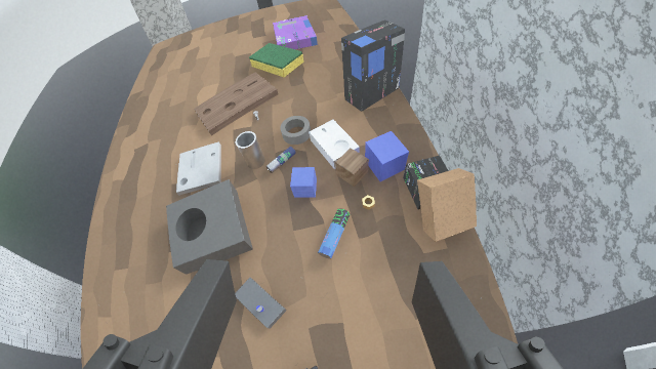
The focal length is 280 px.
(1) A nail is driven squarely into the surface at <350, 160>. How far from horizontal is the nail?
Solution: 90°
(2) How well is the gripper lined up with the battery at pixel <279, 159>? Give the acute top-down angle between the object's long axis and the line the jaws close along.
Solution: 46°
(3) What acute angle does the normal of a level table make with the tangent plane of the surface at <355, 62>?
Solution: 0°
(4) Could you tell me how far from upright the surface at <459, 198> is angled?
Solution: 42°
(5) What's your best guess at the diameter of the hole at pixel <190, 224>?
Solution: 5.0 centimeters
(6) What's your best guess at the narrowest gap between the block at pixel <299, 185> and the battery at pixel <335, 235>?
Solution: 4.0 centimeters
